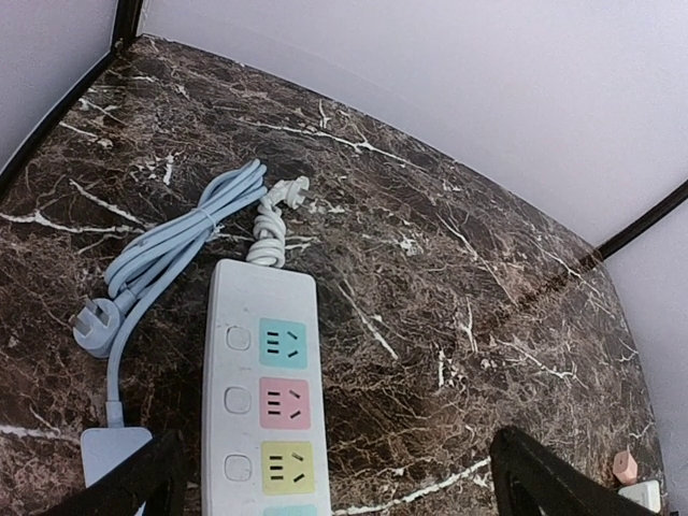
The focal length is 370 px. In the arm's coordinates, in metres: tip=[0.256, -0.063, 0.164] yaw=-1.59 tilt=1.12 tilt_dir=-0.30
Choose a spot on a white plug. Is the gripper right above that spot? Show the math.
White plug: at (288, 194)
Where the gripper would land: (235, 470)
Offset right in the picture ≈ 0.022 m
Offset up in the picture ≈ 0.238 m
Picture right, in the arm's axes = (cos(yaw), sin(yaw)) = (cos(-1.59), sin(-1.59)) = (-0.019, -1.000)
Picture up, in the arm's axes = (-sin(yaw), cos(yaw)) = (1.000, -0.019)
Move = offset right * picture right + offset up * picture up = 0.022 * (-0.019, -1.000) + 0.238 * (1.000, -0.019) = (0.238, -0.027) m
New position = tip + move = (0.256, -0.063) + (0.238, -0.027) = (0.494, -0.090) m
Length of the move = sqrt(0.238^2 + (-0.027)^2) = 0.240 m
Lined up (within 0.02 m)? 0.240 >= 0.02, so no
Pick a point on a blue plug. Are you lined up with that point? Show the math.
Blue plug: at (91, 323)
Where the gripper would land: (235, 470)
Offset right in the picture ≈ -0.102 m
Offset up in the picture ≈ 0.075 m
Picture right, in the arm's axes = (cos(yaw), sin(yaw)) = (cos(-1.59), sin(-1.59)) = (-0.019, -1.000)
Picture up, in the arm's axes = (-sin(yaw), cos(yaw)) = (1.000, -0.019)
Move = offset right * picture right + offset up * picture up = -0.102 * (-0.019, -1.000) + 0.075 * (1.000, -0.019) = (0.077, 0.101) m
New position = tip + move = (0.256, -0.063) + (0.077, 0.101) = (0.333, 0.038) m
Length of the move = sqrt(0.077^2 + 0.101^2) = 0.127 m
Lined up (within 0.02 m)? 0.127 >= 0.02, so no
